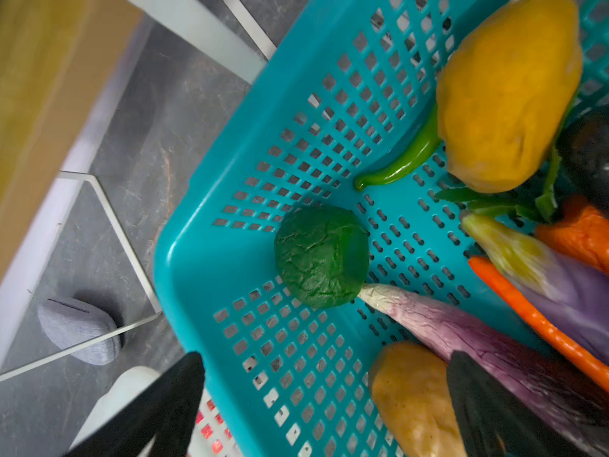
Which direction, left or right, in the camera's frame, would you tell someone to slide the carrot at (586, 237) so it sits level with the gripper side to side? left
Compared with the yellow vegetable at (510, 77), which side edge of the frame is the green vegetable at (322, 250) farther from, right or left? right
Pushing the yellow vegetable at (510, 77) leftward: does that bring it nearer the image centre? yes
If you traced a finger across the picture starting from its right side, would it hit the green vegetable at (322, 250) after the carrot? yes
